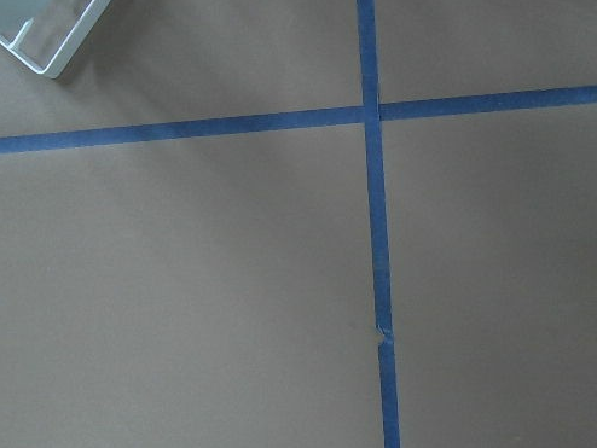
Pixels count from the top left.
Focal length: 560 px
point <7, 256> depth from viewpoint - 14.3 inches.
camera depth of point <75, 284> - 14.2 inches.
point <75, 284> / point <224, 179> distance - 4.7 inches.
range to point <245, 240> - 13.6 inches.
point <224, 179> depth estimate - 13.6 inches.
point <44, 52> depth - 13.8 inches.
